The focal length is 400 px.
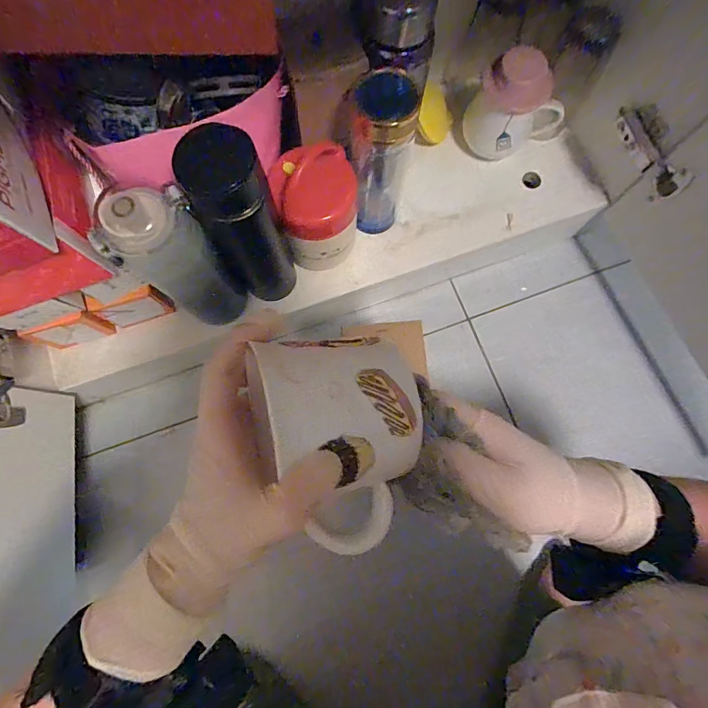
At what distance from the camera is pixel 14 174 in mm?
270

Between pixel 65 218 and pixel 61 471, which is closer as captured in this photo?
pixel 65 218

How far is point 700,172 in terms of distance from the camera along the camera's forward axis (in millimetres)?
438

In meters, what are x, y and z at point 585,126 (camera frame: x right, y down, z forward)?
(0.324, -0.319, 0.555)

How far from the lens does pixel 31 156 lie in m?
0.299

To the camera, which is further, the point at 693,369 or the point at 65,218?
the point at 693,369

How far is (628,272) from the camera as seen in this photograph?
606 mm

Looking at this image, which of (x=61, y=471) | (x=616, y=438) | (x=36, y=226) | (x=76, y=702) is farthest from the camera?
(x=616, y=438)

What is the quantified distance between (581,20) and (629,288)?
1.207 ft

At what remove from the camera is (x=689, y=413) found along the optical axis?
60.4 cm

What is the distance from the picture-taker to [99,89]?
0.326 m

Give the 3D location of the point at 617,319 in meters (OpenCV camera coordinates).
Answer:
(0.422, -0.056, 0.635)

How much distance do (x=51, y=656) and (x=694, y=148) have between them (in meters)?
0.693

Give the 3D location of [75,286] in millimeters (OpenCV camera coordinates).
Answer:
(-260, -63, 372)

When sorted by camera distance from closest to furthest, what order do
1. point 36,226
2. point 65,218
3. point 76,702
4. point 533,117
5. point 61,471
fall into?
point 76,702 < point 36,226 < point 65,218 < point 61,471 < point 533,117

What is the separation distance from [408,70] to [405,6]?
49 mm

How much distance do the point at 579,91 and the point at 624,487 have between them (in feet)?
1.799

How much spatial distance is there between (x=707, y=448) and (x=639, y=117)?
486 mm

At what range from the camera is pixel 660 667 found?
0.193m

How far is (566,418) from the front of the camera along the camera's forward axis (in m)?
0.613

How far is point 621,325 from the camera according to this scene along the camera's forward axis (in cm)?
63.5

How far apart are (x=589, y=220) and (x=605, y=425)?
0.320m

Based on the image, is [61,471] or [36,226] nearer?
[36,226]
